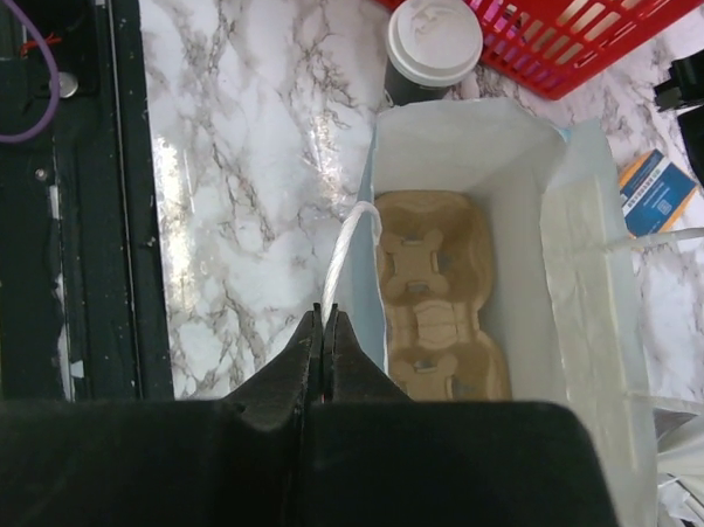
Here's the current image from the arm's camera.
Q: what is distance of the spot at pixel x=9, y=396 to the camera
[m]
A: 0.435m
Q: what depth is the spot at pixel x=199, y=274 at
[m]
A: 0.475m
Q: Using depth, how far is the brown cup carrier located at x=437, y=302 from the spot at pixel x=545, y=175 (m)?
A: 0.129m
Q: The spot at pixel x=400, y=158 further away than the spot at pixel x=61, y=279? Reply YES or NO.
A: NO
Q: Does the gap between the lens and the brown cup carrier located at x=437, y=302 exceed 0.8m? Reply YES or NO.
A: NO
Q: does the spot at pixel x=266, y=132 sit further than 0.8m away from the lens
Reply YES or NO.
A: NO
